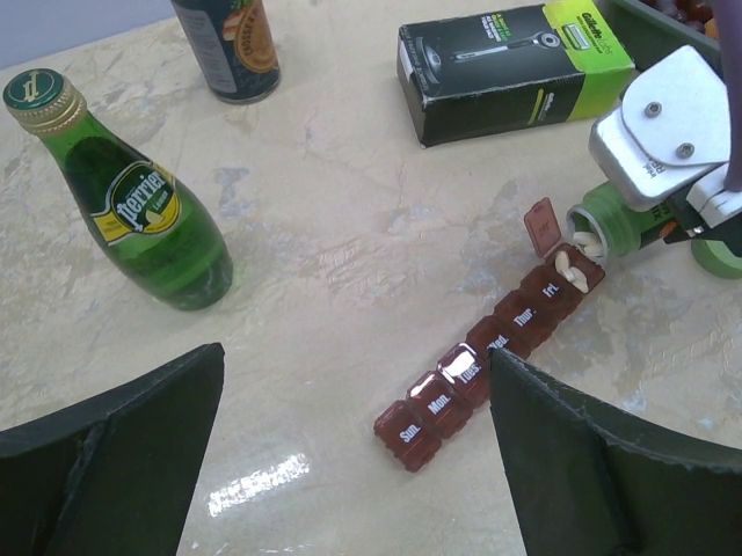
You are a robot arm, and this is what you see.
Operator: Which side of the frame should the arm head for if it wants to touch the pill bottle near (624, 231): left or right?
Robot: Right
Operator: Moving the center of a region of interest from the pill bottle near (624, 231) over to the green lid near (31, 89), is the horizontal move to the right or left?
Robot: Left
Operator: If the gripper ignored the item closer to the image's bottom edge, which of the pill bottle near (624, 231) or the green lid would it pick?
Robot: The green lid
